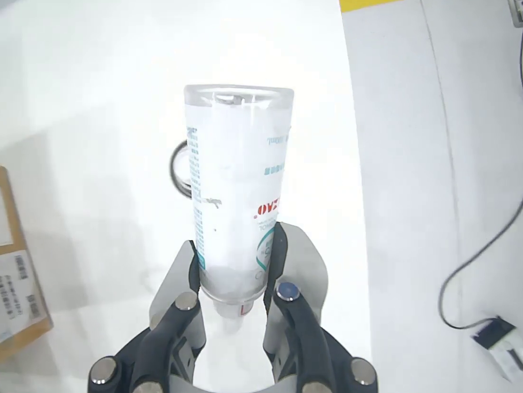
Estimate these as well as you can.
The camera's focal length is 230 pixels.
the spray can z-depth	7 centimetres
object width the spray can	3 centimetres
